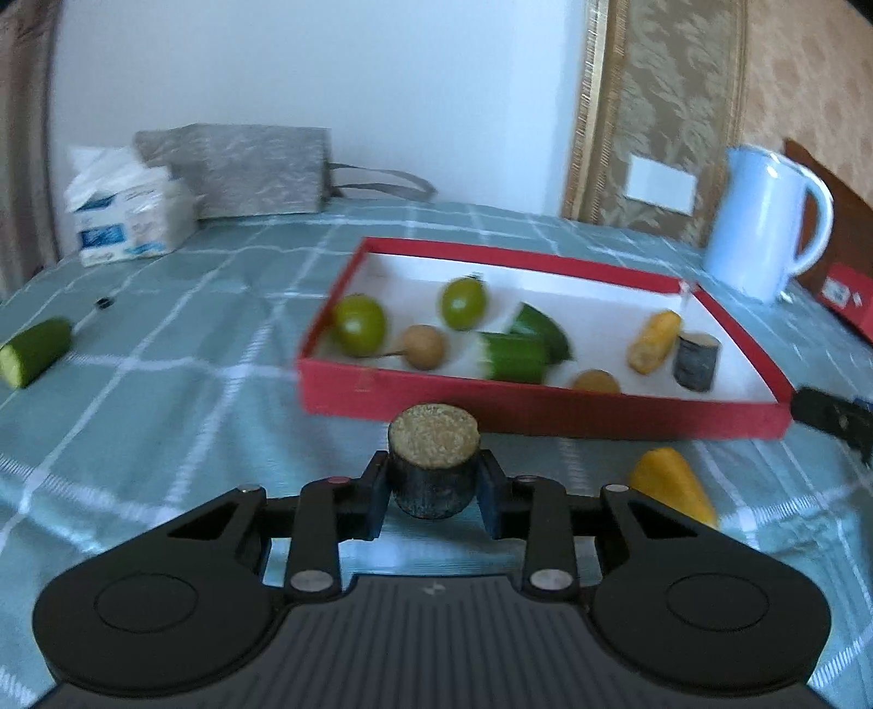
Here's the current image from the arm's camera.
Question: If a laser pointer held at the pale blue kettle put its dot on the dark sugarcane stub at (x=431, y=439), in which direction across the image was it shining, left or right?
(1) right (2) left
Answer: (2)

Question: If this photo were flipped vertically, top to bottom, would the pale blue kettle be on the left or right side of the dark sugarcane stub?
(1) left (2) right
Answer: (2)

Question: Which border of the frame, right or left, lies furthest from the tissue box at (x=147, y=220)?
(1) left (2) right
Answer: (2)

